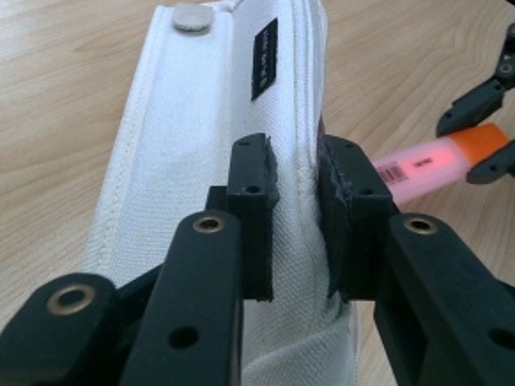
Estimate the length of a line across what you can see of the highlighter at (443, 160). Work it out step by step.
Physical size ≈ 2.4 cm
Edges: (436, 139), (451, 181)
Size in pixels = √((451 - 436)² + (181 - 139)²) = 45 px
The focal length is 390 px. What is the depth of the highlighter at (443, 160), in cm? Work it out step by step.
Distance = focal length · physical size / size in pixels = 390 · 2.4 / 45 = 20.8 cm
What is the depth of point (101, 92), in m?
0.225
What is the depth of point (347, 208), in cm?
8.4
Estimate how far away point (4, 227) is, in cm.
16.7
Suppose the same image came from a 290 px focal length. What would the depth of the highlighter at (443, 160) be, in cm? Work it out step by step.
Distance = focal length · physical size / size in pixels = 290 · 2.4 / 45 = 15.5 cm
